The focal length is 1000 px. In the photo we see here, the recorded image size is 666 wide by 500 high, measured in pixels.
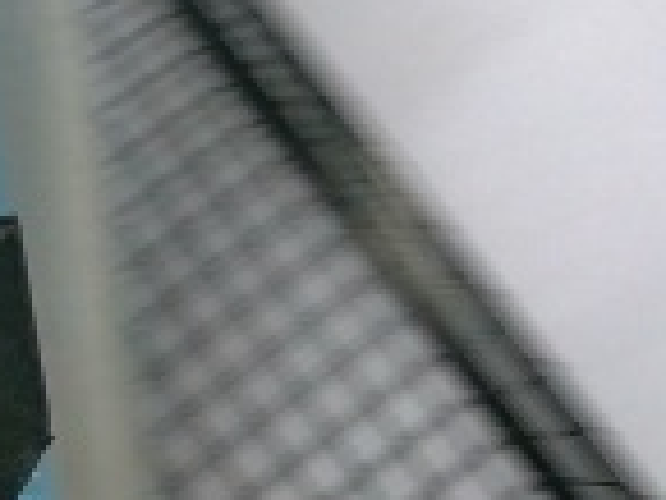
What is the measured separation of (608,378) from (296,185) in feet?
0.305

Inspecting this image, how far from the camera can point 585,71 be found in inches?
10.30

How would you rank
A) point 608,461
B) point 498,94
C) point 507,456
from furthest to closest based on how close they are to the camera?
point 498,94
point 507,456
point 608,461

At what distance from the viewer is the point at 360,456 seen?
243 millimetres

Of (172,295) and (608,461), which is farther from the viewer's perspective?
(172,295)

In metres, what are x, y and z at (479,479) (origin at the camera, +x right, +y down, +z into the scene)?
(0.036, 0.056, 0.239)

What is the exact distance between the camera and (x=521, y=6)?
26.7 cm

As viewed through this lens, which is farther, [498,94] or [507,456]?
[498,94]

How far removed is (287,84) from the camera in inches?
10.36

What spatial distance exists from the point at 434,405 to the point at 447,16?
104mm

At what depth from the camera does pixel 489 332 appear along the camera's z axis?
232mm

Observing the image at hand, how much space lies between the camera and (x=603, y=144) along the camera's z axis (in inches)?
10.12

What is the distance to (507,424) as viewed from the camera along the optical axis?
0.241 metres

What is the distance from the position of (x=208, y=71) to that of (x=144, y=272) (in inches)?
2.23

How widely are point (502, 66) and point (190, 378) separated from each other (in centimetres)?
11.5

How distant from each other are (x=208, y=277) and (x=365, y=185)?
0.152 ft

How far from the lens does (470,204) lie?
10.11 inches

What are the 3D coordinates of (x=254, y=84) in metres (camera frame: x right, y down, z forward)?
(-0.020, -0.043, 0.267)

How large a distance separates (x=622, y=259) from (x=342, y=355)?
75 millimetres

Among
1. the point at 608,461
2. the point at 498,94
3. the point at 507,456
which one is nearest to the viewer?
the point at 608,461

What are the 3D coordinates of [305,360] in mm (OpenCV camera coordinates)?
(-7, 28, 250)

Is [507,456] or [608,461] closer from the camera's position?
[608,461]

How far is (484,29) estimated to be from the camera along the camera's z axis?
0.874 feet
